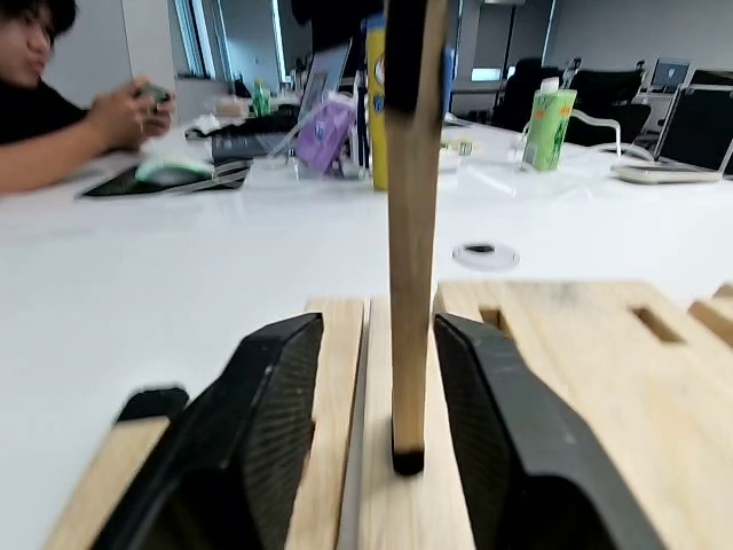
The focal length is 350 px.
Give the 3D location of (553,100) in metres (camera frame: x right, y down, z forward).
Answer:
(0.306, -0.340, 0.592)

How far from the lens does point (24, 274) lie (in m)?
0.289

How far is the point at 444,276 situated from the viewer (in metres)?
0.291

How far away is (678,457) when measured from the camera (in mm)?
119

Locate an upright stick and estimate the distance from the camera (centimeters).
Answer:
(411, 219), 7.3 centimeters

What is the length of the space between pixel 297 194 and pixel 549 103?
45.8cm

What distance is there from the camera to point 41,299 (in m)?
0.255

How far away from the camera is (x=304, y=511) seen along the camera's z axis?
108 mm

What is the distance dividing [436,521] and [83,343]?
0.226m

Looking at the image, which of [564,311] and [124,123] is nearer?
[564,311]

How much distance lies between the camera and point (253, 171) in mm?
683

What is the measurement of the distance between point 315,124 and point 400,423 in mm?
610

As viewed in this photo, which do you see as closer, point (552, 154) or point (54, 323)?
point (54, 323)

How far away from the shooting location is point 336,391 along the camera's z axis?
15.5 centimetres

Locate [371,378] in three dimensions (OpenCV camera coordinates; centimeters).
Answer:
(-0.1, 3.7, 16.0)

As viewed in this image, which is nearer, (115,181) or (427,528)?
(427,528)

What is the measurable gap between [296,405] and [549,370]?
0.407ft

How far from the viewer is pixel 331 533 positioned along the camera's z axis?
103mm
